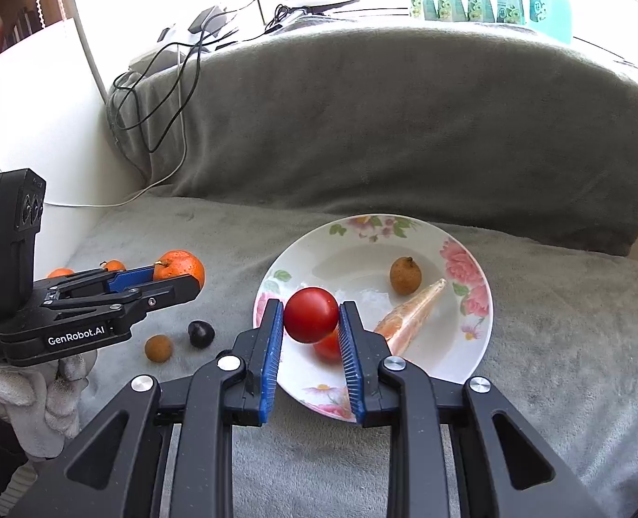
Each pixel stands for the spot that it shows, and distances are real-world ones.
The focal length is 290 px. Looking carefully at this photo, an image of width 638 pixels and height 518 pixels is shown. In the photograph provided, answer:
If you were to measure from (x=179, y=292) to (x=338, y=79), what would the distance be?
225mm

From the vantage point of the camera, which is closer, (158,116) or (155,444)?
(155,444)

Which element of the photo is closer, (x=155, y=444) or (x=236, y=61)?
(x=155, y=444)

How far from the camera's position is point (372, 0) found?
0.647 m

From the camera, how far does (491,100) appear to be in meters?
0.184

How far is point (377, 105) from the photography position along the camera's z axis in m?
0.233

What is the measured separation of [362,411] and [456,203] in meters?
0.263

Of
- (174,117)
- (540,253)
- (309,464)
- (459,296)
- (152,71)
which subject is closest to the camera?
(309,464)

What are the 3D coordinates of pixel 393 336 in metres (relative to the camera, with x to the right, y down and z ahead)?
(0.047, 0.049, 0.170)

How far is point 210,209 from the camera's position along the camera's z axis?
1.189 ft

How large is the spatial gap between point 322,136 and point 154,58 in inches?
11.47

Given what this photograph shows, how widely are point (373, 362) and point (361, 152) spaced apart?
241 mm

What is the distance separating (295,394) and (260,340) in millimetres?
93

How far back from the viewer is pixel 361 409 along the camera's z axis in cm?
6.9

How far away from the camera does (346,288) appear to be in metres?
0.245

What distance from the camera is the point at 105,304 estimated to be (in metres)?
0.129

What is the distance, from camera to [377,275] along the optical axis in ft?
0.810

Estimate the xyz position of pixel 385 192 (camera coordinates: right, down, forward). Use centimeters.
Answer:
(7.3, -7.2, 30.2)

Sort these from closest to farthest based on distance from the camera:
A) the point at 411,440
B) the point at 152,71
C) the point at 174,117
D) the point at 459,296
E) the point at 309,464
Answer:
the point at 411,440
the point at 309,464
the point at 459,296
the point at 174,117
the point at 152,71

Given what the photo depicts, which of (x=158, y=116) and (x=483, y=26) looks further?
(x=158, y=116)

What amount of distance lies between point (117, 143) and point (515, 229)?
61.5cm

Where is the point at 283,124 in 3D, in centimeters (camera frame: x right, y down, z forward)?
(-3.8, -14.4, 28.3)

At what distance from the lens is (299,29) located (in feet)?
0.722
